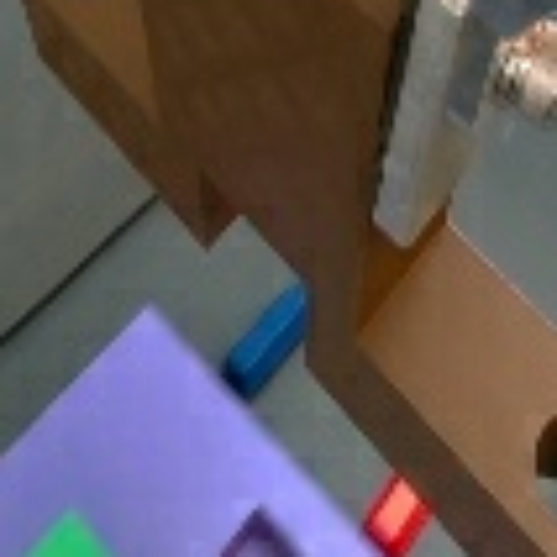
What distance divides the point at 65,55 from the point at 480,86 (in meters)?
0.147

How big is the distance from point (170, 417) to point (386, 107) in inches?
11.47

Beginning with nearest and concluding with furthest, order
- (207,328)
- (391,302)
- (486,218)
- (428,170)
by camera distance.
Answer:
1. (428,170)
2. (391,302)
3. (207,328)
4. (486,218)

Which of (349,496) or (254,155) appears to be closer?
(254,155)

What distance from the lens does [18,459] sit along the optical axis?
0.381m

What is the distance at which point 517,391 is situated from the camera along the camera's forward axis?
17.8 cm

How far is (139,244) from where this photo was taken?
0.521m

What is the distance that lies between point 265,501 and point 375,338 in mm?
215

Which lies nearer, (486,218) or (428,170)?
(428,170)

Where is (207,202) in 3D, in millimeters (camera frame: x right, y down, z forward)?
(-19, -15, 215)

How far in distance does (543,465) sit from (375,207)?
0.078 metres

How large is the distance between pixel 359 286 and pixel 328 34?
50mm

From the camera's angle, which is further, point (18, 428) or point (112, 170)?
point (112, 170)

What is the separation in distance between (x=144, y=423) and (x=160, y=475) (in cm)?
2.3

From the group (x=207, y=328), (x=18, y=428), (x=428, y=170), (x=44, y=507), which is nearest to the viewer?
(x=428, y=170)

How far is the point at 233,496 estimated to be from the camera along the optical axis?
0.385m

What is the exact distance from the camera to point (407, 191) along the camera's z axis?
0.132 metres

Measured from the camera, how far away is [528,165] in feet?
1.933

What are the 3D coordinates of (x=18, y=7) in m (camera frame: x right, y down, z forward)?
(-0.154, -0.120, 0.470)

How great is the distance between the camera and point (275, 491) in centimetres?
38.8

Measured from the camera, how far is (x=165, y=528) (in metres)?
0.373

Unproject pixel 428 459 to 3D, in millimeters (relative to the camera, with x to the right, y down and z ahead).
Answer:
(32, 29, 184)

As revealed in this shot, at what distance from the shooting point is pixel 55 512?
37.1 centimetres
